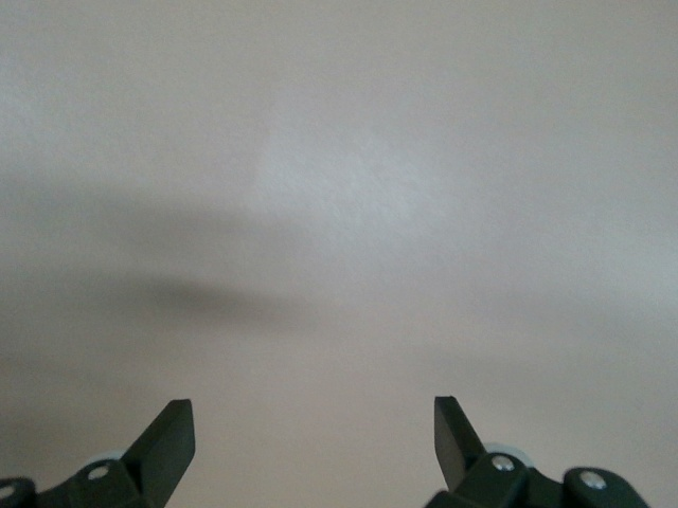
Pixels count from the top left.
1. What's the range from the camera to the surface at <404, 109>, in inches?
14.4in.
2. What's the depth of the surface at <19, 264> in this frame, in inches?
13.2in.
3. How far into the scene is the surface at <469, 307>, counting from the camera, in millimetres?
403mm.
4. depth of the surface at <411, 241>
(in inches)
15.1in.
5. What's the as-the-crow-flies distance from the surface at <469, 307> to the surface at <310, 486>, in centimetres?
23.6cm.
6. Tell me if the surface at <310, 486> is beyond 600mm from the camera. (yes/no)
No.
